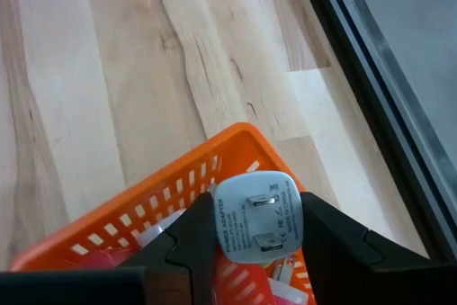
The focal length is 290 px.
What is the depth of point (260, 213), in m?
0.10
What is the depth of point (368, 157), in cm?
22.4
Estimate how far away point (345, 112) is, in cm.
23.3
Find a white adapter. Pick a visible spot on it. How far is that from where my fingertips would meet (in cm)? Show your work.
Where the fingertips would meet: pixel (265, 211), depth ~ 10.9 cm
White adapter: pixel (255, 219), depth ~ 9.6 cm
Forward = object depth - fingertip depth = 9.6 - 10.9 = -1.3 cm
Right of the fingertips ~ -0.5 cm
Down from the fingertips ~ 0.0 cm
Distance = sqrt(forward**2 + right**2 + down**2) = sqrt((-1.3)**2 + (-0.5)**2 + 0.0**2) = 1.4 cm
